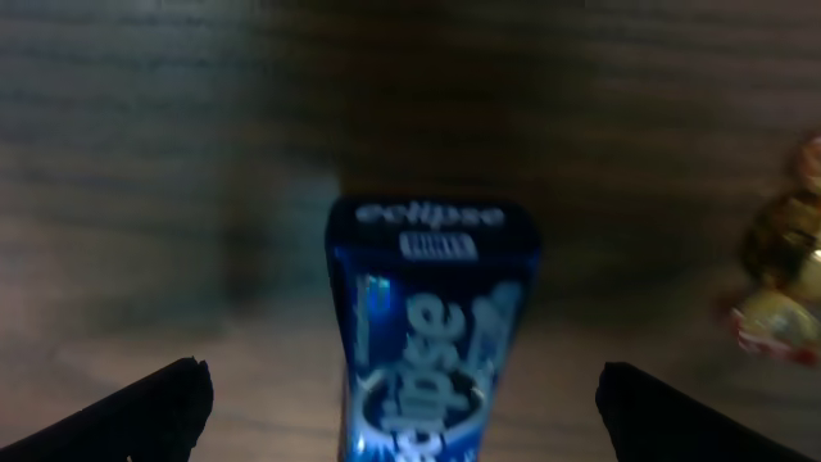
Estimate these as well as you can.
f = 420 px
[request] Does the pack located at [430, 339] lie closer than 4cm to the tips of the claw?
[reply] Yes
